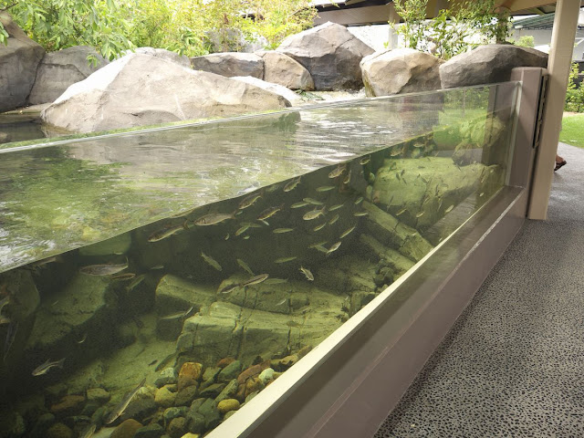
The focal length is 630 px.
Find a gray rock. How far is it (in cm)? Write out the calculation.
Pixel: (152, 96)
Opposite edges: (41, 112), (280, 96)
Apparent size = √((280 - 41)² + (112 - 96)²) = 240 px
Real size ≈ 183.7 cm
Depth = focal length · real size / apparent size = 630 · 183.7 / 240 = 482.2 cm
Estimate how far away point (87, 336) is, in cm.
153.3
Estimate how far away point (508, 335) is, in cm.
268.9
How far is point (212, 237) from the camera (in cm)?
166.5
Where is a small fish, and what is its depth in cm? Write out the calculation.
Pixel: (103, 269)
Opposite edges: (79, 271), (127, 266)
Apparent size = √((127 - 79)² + (271 - 266)²) = 48 px
Real size ≈ 11.4 cm
Depth = focal length · real size / apparent size = 630 · 11.4 / 48 = 149.6 cm
